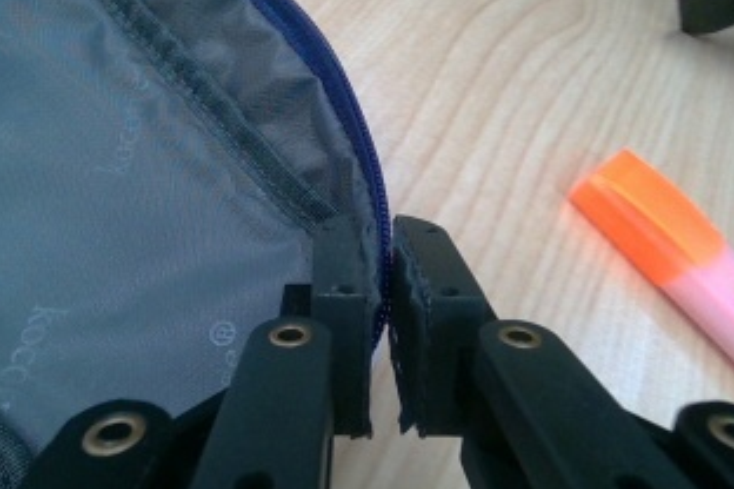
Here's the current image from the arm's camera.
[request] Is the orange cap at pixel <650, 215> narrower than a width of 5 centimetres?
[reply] yes
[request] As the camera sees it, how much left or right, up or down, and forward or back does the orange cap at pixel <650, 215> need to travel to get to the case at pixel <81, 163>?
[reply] 15.9 centimetres to the left, 1.1 centimetres up, 2.1 centimetres back
